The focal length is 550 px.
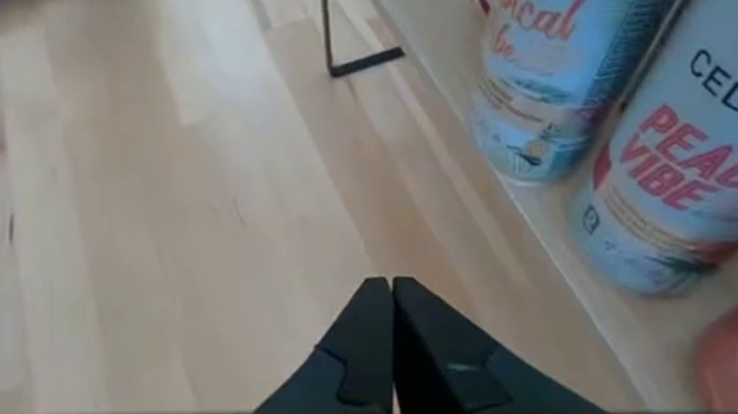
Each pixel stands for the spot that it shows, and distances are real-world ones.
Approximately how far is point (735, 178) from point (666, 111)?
0.95 inches

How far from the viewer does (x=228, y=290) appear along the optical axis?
1.195 feet

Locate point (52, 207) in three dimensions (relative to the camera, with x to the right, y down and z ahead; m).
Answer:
(-0.240, 0.000, 0.400)

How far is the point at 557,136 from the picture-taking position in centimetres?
20.4

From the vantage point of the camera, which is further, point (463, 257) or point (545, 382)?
point (463, 257)

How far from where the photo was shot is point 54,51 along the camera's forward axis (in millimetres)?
490

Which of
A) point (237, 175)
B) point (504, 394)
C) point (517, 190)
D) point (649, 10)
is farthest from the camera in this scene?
point (237, 175)

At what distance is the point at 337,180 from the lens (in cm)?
41.3

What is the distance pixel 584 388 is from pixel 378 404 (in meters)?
0.31

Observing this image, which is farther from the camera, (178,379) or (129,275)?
(129,275)

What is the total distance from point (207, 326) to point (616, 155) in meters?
0.27

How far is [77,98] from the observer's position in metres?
0.46

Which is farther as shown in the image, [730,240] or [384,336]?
[730,240]

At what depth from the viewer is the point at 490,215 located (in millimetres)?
396

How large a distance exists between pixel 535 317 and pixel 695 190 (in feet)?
0.70

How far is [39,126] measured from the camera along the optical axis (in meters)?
0.44

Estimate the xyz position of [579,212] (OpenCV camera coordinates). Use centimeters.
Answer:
(7.9, 0.2, 21.0)

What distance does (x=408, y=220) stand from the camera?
15.50 inches

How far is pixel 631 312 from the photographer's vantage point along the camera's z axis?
20.5 cm

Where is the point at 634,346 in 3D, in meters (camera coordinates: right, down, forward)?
(0.096, 0.050, 0.200)

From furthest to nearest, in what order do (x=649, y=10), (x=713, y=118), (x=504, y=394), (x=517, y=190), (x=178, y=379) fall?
(x=178, y=379), (x=517, y=190), (x=649, y=10), (x=713, y=118), (x=504, y=394)

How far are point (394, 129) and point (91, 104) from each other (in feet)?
0.85
